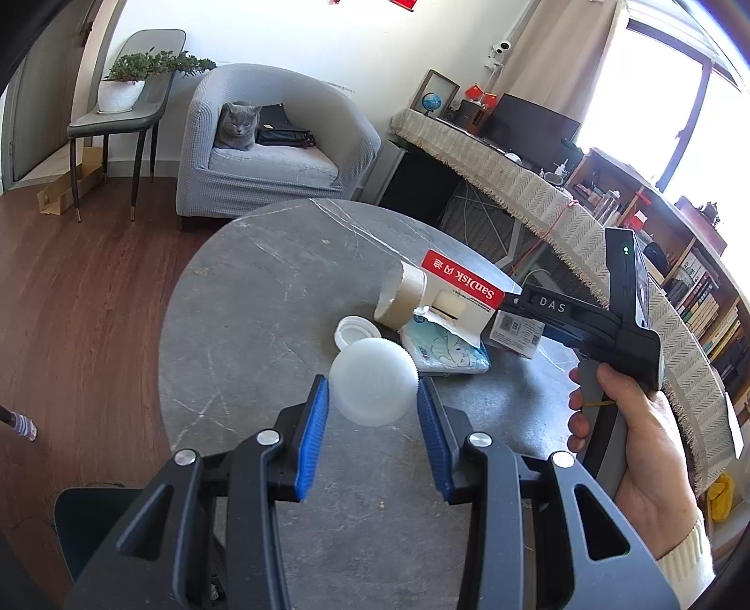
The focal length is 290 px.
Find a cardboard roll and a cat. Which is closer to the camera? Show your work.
Cardboard roll: pixel (402, 301), depth ≈ 19.2 cm
Cat: pixel (238, 127), depth ≈ 68.7 cm
Compare the depths: 19.2 < 68.7
Answer: cardboard roll
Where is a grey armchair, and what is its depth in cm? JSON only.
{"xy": [277, 155], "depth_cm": 84.5}
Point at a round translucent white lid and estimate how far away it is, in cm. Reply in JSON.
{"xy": [374, 383], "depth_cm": 11.6}
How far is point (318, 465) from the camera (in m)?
0.128
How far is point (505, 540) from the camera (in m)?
0.039
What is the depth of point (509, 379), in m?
0.245
